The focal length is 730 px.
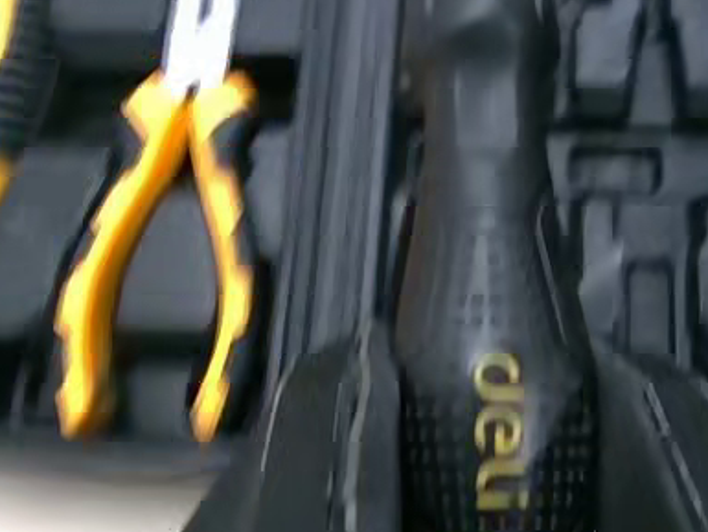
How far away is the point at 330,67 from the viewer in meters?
0.187

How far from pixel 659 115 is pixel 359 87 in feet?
0.260

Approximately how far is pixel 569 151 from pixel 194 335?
0.109m

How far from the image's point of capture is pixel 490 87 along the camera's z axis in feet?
0.309

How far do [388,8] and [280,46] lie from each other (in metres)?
0.029

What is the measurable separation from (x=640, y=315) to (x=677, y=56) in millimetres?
68

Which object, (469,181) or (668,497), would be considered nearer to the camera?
(668,497)

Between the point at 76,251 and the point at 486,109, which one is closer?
the point at 486,109

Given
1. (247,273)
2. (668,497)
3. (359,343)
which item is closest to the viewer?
(668,497)

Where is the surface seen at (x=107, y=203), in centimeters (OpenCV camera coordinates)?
(-6.1, -1.5, 19.2)

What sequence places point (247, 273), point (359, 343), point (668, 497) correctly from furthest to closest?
point (247, 273), point (359, 343), point (668, 497)

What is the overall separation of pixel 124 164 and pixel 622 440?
6.16 inches

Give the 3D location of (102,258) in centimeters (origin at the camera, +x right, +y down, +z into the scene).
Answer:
(-6.2, -0.2, 18.9)

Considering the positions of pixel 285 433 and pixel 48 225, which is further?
pixel 48 225

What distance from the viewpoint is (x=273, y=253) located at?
183mm

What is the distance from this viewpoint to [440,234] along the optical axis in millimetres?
89

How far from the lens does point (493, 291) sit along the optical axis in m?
0.082

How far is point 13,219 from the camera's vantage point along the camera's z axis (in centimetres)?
19.8

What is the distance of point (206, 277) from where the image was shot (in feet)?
0.619

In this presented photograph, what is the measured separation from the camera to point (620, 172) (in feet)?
0.626

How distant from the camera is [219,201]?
0.611 feet

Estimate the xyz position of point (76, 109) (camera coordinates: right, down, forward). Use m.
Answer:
(-0.076, -0.043, 0.213)

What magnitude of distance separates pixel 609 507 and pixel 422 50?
6.4 cm
